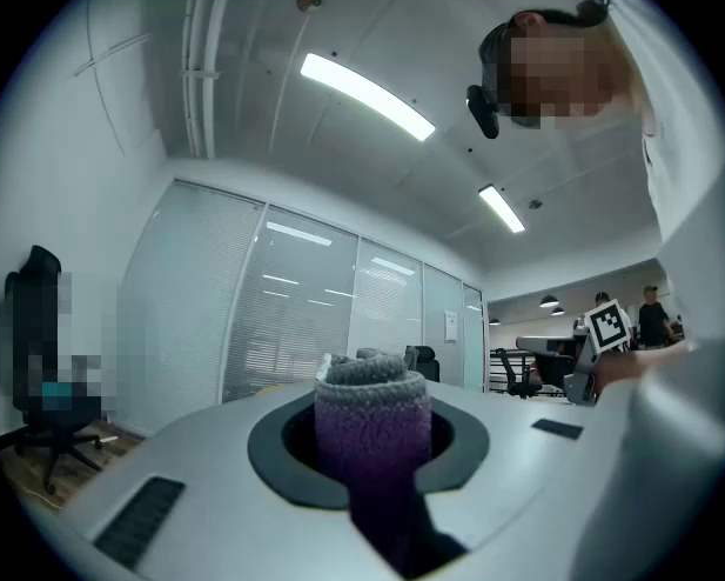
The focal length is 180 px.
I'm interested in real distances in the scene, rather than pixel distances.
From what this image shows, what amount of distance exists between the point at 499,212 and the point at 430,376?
2.310 metres

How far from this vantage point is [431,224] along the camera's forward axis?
299.5 centimetres

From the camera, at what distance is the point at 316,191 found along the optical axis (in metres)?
1.937

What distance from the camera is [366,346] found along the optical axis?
6.103 ft

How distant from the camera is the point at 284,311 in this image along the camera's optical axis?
5.062ft

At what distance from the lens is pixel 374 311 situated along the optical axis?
200.6cm

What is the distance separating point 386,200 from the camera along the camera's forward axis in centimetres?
251.3

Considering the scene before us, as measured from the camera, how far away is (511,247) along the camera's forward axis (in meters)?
3.211

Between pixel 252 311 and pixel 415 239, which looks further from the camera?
pixel 415 239

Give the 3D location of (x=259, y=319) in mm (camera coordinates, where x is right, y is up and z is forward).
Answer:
(-904, -255, 1415)

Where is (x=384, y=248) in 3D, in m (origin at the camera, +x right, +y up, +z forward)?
(0.295, 0.551, 2.287)

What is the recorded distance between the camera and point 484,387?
9.696 ft

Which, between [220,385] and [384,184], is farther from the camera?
[384,184]

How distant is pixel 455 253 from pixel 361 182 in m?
2.194

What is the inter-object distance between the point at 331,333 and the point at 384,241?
137.0 centimetres

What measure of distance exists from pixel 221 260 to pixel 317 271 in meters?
0.921

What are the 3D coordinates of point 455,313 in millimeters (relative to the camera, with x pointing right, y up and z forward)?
(1577, -394, 2808)

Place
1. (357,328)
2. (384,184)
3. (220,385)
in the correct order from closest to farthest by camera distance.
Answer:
1. (220,385)
2. (357,328)
3. (384,184)

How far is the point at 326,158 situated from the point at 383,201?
104.3cm

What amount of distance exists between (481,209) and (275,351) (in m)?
3.920

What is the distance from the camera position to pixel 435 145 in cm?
193.9

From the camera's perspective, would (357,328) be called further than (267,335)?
Yes

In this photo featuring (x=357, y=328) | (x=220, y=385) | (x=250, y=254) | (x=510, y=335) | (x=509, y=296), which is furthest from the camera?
(x=510, y=335)
